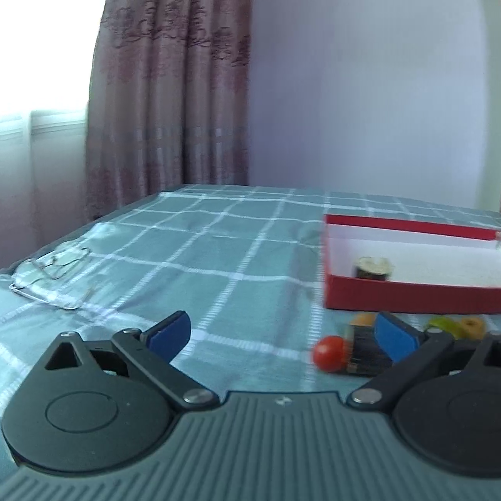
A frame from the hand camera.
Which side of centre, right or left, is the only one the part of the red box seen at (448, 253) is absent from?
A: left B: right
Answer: A
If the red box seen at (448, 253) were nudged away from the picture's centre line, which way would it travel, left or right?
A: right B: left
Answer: A
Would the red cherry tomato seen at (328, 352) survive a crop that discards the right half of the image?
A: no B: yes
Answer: A
